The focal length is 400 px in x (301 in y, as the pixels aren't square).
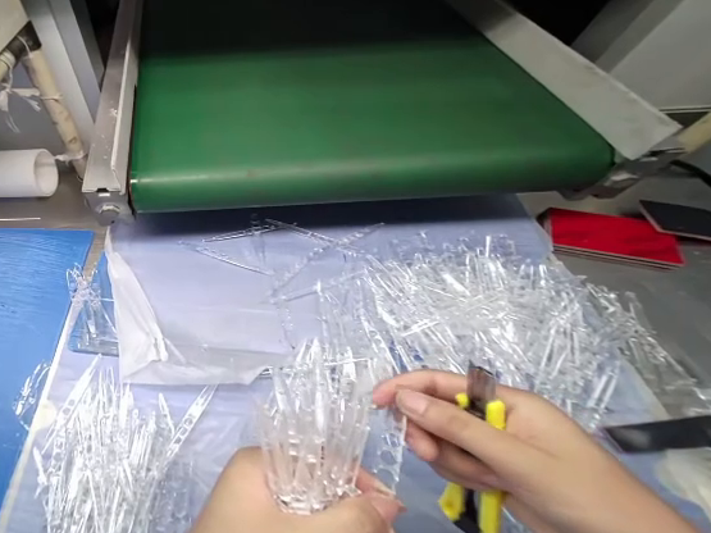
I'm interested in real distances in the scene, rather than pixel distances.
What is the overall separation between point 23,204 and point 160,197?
27.8cm

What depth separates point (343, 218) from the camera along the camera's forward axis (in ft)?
1.79

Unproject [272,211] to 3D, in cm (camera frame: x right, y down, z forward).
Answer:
(-9.2, -9.0, 52.6)

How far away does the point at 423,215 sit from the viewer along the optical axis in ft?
1.91

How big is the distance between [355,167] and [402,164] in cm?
4.3

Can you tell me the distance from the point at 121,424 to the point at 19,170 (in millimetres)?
419

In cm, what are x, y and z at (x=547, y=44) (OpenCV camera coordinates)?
(17.9, -29.8, 51.2)

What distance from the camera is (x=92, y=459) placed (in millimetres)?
301

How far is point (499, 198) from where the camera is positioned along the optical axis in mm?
626

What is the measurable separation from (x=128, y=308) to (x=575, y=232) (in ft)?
1.67

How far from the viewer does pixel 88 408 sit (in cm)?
32.9

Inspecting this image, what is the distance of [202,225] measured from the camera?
1.582 ft

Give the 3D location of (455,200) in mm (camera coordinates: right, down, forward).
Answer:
(112, -111, 605)

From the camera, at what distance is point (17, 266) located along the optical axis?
386mm

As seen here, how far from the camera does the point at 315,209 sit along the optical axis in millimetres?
543

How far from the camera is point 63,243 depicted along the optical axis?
0.42m

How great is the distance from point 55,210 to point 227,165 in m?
0.29
